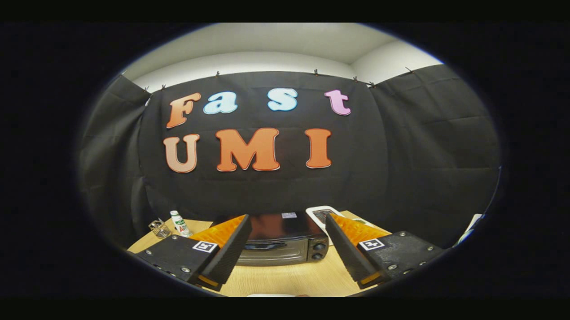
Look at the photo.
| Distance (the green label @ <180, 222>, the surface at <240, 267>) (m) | 0.364 |
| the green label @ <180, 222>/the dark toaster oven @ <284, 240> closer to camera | dark toaster oven |
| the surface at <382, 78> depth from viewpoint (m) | 0.962 |
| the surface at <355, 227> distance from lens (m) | 0.104 |
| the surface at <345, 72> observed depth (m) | 1.201 |
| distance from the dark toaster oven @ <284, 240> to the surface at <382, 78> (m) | 1.639 |
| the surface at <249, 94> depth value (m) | 0.912 |
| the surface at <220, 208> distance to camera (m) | 0.867 |
